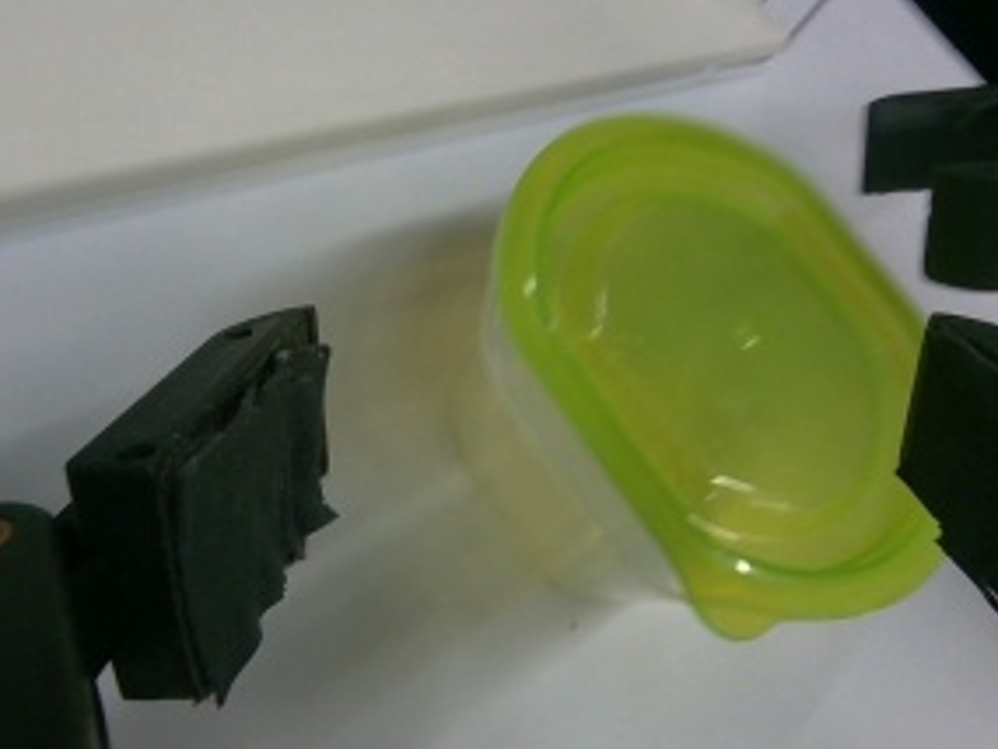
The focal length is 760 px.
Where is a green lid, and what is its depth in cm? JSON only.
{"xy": [712, 330], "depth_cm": 15.3}
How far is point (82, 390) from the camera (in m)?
0.141
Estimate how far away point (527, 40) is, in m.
0.238
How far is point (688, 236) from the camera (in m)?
0.162
